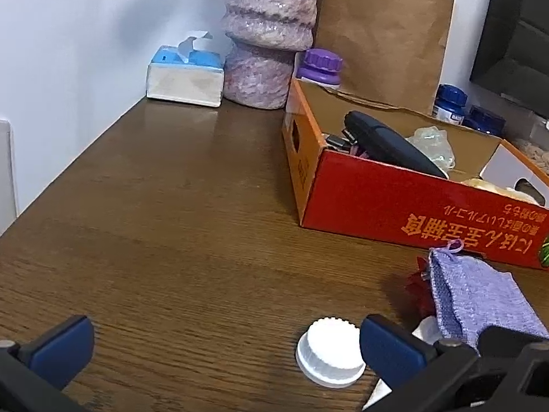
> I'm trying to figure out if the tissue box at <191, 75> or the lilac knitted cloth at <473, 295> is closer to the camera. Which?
The lilac knitted cloth
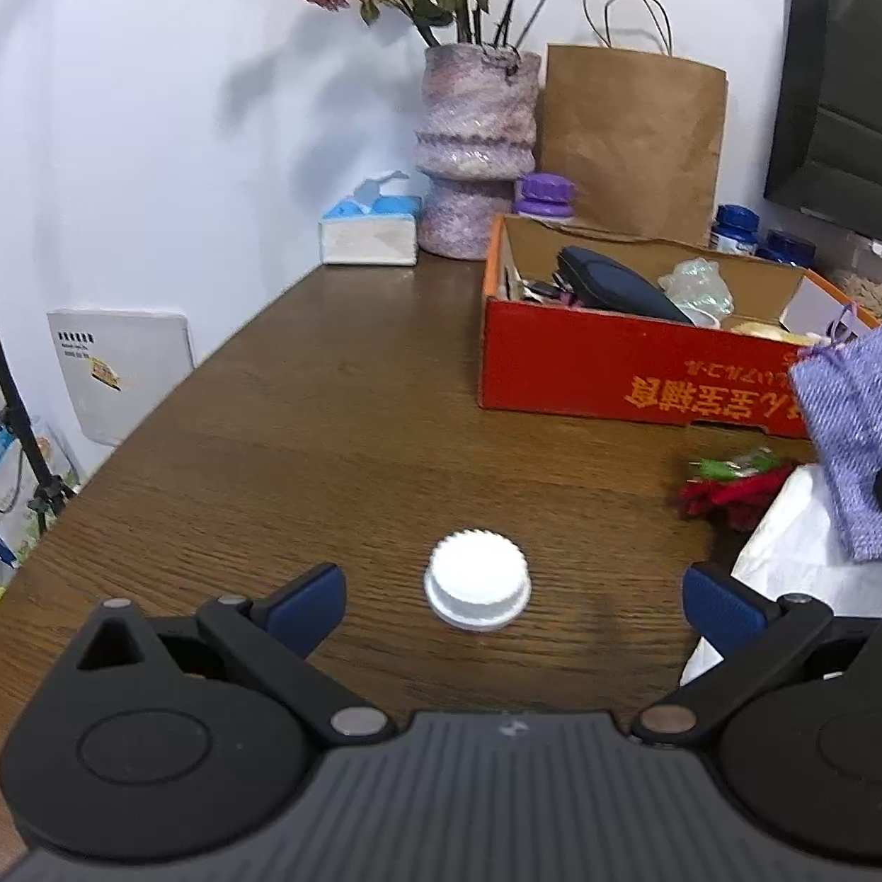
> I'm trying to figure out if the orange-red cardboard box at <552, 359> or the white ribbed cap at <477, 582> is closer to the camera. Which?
The white ribbed cap
